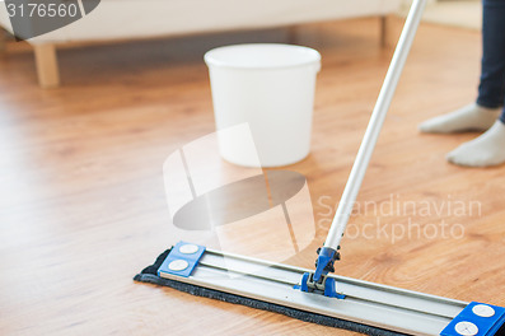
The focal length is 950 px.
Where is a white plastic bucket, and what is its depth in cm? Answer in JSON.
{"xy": [263, 101], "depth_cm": 211.4}
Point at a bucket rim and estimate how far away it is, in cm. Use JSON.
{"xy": [233, 65], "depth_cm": 207.3}
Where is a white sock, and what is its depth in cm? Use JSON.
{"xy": [492, 147], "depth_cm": 221.2}
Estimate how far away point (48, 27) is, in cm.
271.4
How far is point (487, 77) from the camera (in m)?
2.325
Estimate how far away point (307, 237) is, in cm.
187.9
